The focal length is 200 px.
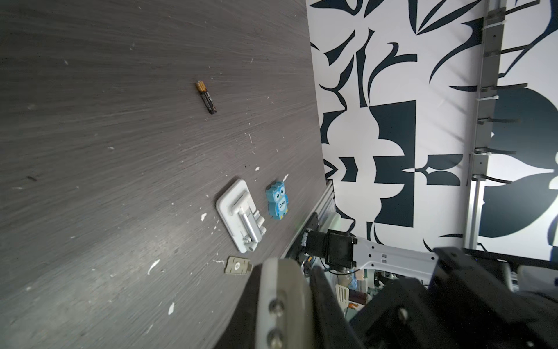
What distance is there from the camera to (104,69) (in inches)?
7.22

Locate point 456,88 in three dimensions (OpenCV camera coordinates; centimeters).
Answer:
(47.3, -20.2, 54.1)

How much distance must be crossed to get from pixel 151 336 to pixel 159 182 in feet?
0.528

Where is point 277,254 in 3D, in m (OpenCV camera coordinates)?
(-0.018, 0.188, 0.449)

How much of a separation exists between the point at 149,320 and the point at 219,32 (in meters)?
0.367

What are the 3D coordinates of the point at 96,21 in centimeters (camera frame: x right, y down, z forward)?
(-17.4, -12.4, 17.8)

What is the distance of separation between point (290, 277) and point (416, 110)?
27.26 inches

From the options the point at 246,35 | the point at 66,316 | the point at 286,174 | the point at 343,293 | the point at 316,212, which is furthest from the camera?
the point at 343,293

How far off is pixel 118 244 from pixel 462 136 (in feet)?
2.596

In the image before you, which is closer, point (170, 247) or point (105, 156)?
point (105, 156)

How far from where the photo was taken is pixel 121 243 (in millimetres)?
194

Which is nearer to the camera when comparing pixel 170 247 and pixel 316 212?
pixel 170 247

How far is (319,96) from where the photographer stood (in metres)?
0.721

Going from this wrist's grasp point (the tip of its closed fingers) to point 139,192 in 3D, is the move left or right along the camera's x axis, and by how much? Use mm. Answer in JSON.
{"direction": "left", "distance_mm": 156}

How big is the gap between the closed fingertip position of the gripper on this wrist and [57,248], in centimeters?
19.6

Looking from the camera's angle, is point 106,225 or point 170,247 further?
point 170,247

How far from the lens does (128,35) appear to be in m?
0.199

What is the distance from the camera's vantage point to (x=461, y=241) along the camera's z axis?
0.660 meters

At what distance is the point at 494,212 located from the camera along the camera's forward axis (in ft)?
1.923

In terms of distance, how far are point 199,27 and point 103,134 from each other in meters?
0.184

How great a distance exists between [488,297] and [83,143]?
0.961ft

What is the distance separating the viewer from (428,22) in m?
0.526

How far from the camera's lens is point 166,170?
0.232m

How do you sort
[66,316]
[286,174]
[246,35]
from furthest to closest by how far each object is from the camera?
1. [286,174]
2. [246,35]
3. [66,316]

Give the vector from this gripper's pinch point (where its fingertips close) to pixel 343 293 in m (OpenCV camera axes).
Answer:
(0.243, 0.445, 0.719)

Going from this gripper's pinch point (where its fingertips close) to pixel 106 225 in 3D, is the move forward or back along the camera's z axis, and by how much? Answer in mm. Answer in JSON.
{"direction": "forward", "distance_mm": 90}

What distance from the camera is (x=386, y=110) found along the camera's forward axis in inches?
25.12
